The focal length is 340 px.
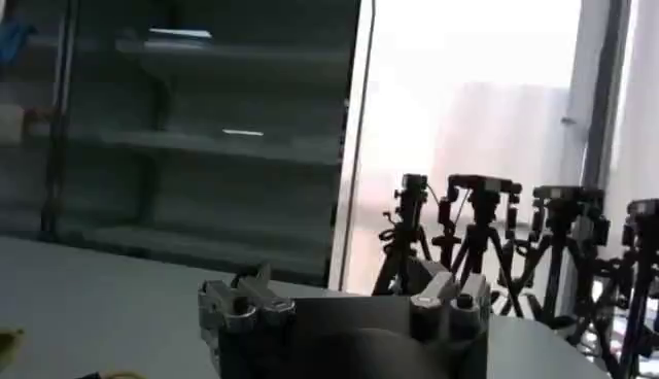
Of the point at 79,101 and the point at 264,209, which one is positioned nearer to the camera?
the point at 79,101

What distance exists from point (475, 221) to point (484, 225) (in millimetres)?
34

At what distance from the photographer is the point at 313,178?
1483 millimetres

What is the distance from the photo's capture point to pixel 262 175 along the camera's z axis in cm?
150.9

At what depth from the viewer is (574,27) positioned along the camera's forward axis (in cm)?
155.6

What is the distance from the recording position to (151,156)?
1.55 meters

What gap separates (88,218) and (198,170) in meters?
0.46

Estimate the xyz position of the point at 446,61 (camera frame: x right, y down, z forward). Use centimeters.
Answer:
(53.6, -63.9, 161.2)

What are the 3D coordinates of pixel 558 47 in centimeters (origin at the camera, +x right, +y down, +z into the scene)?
(104.4, -68.6, 156.5)

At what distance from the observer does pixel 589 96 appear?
155.4 centimetres

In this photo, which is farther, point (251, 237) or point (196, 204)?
point (196, 204)

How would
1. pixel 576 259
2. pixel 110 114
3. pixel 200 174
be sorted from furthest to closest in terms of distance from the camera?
pixel 200 174, pixel 110 114, pixel 576 259

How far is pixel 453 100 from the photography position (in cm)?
161.4

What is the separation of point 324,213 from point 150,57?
3.017 ft

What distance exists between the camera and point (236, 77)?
4.733 ft

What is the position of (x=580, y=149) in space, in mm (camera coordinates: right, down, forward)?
(1145, -214, 1567)

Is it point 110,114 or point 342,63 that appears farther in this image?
point 110,114

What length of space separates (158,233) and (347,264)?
0.80 meters

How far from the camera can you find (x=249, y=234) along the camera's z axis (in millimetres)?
1457

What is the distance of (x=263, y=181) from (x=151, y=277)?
91.7 cm

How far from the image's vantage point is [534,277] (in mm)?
1333

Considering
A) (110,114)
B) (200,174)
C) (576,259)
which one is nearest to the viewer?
(576,259)

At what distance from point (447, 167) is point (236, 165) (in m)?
0.98
